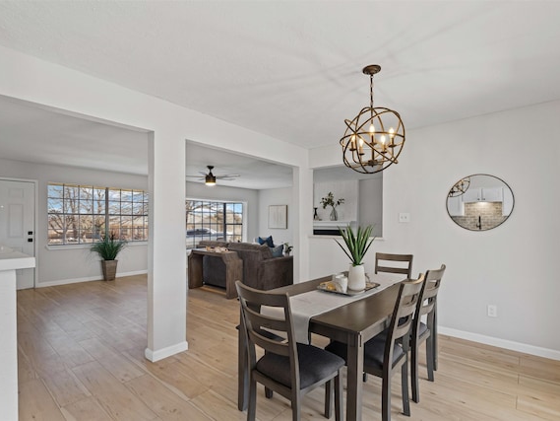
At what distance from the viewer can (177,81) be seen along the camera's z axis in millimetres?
2567

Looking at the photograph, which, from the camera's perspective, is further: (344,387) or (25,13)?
(344,387)

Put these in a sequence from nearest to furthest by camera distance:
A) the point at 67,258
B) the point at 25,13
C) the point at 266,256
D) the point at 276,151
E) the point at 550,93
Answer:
the point at 25,13, the point at 550,93, the point at 276,151, the point at 266,256, the point at 67,258

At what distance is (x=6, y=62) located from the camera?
2.11m

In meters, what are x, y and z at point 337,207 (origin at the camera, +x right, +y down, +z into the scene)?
(1.37, -0.07, 7.33)

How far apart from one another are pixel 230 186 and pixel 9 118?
6206 mm

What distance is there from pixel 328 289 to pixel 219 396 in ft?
3.66

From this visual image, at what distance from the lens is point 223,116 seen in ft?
11.2

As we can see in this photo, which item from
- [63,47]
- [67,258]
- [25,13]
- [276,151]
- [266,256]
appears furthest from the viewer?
[67,258]

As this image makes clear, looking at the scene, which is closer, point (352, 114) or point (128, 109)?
point (128, 109)

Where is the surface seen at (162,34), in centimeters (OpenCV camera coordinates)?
(-72, -109, 192)

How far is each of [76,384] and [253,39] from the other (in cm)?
288

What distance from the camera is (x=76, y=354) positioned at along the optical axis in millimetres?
3015

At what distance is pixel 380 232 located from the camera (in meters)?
6.80

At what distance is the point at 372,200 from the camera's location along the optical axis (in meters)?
6.86

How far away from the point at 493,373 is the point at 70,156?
6399 millimetres

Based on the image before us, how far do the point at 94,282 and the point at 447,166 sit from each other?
21.9ft

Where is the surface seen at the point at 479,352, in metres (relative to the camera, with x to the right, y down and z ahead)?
(1.97, 1.39, 2.98)

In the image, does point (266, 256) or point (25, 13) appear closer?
point (25, 13)

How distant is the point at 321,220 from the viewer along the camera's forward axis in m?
7.63

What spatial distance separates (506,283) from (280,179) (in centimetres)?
557

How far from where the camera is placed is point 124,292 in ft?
18.0

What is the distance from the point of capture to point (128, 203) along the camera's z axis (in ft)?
23.7
